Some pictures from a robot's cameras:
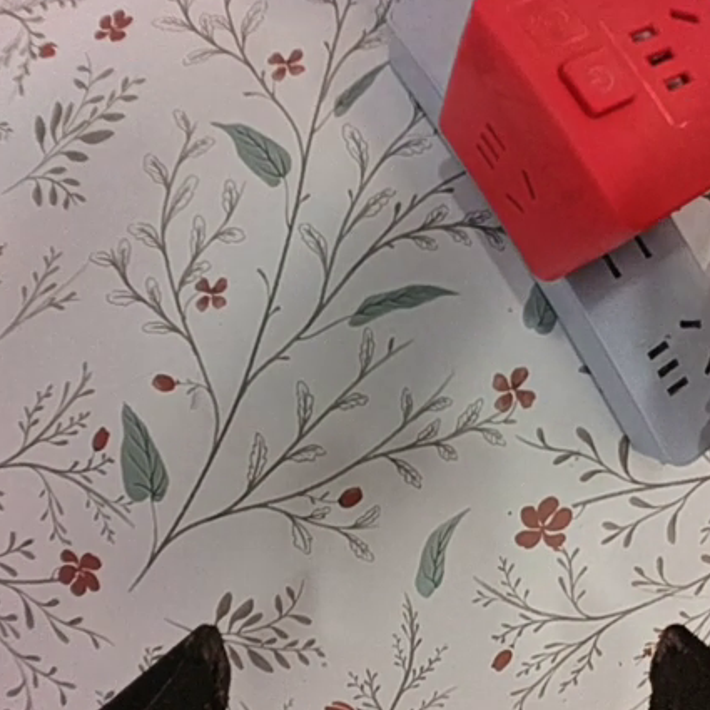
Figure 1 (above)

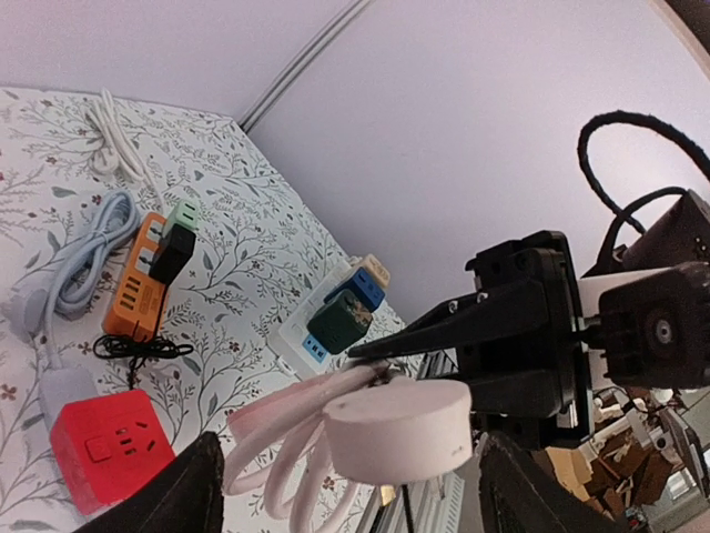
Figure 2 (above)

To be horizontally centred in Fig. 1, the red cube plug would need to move left.
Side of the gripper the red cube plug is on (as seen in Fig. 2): left
